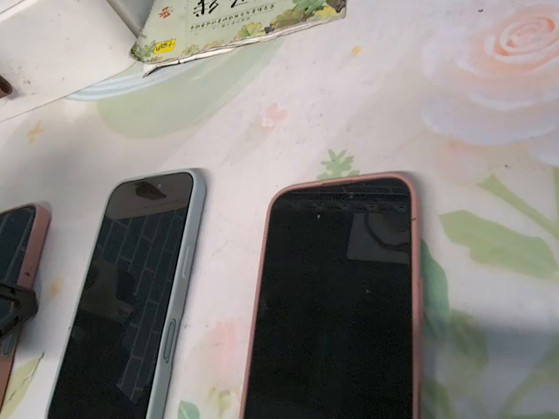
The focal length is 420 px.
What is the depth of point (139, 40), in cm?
35.1
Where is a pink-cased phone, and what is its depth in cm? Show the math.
Location: (335, 369)
Opposite edges: (246, 378), (420, 378)
Size in the image = 420 - 246 = 174 px
Physical size: about 7.3 cm
Depth = focal length * physical size / size in the image = 420 * 7.3 / 174 = 17.6 cm
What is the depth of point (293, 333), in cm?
19.0
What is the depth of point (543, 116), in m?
0.189
